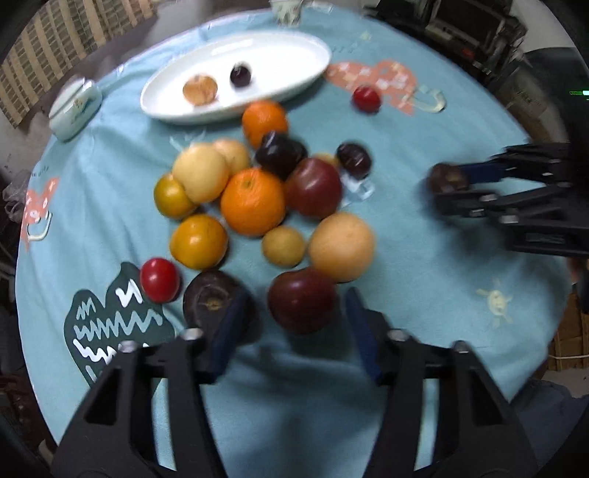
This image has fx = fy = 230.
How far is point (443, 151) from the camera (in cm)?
19.5
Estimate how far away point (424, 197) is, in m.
0.173
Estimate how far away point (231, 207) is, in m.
0.139
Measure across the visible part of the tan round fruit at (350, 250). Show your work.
Real span ~ 4.1 cm
Opposite edges: (316, 228), (370, 264)
Span in pixels = sqrt((370 - 316)**2 + (264 - 228)**2) = 65 px
